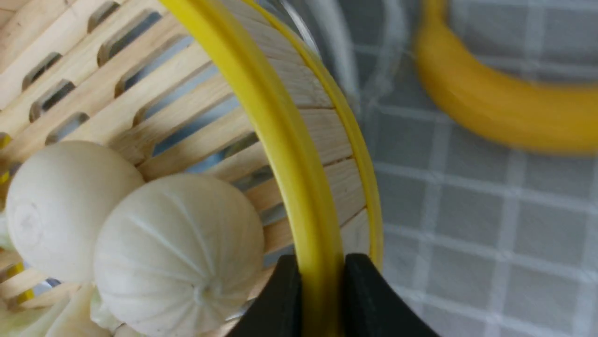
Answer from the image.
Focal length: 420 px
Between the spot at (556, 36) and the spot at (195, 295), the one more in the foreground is the spot at (195, 295).
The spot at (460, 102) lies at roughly 26.0 cm from the camera.
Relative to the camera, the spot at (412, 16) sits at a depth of 29.2 cm.
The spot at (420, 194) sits 28.8 cm from the camera.
